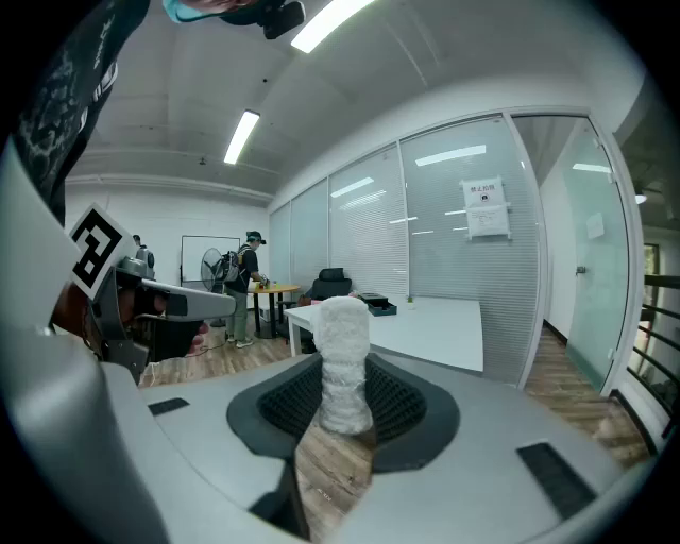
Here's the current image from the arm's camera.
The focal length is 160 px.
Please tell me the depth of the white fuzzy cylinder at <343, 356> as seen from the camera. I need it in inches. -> 3.7 in from the camera.
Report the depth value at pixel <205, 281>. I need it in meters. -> 2.694 m.
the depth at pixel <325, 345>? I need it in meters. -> Looks like 0.099 m.
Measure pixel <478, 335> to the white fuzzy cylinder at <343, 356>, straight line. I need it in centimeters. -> Estimated: 68.3 cm.
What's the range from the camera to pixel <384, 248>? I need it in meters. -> Its depth is about 1.651 m.
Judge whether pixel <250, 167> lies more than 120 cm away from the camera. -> yep
